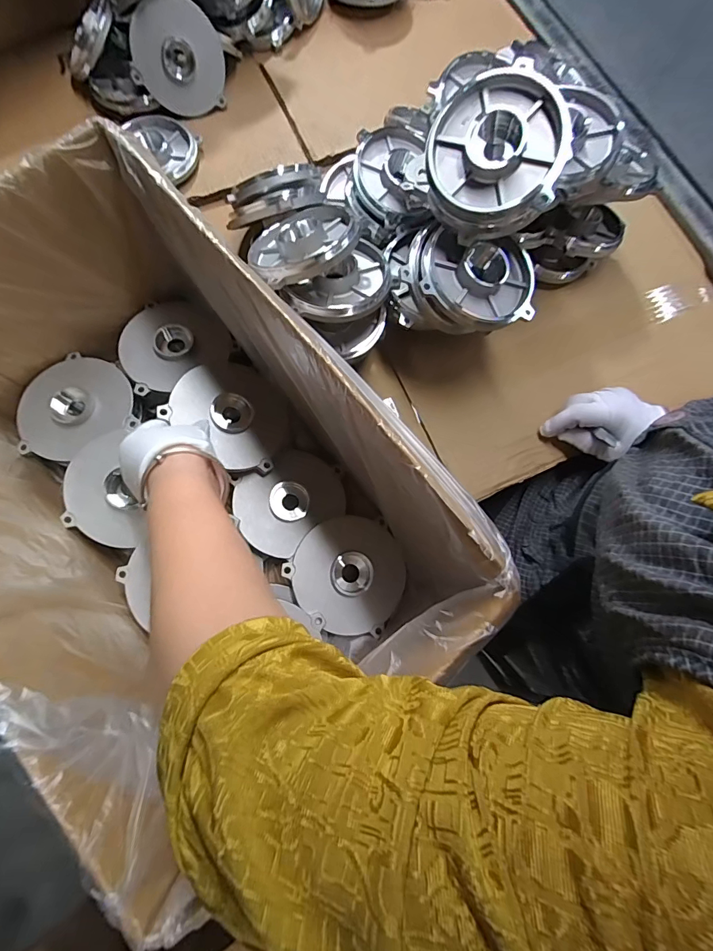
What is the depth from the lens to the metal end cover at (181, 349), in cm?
43.8
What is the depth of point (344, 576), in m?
0.389
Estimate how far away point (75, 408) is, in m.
0.406
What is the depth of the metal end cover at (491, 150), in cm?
35.9
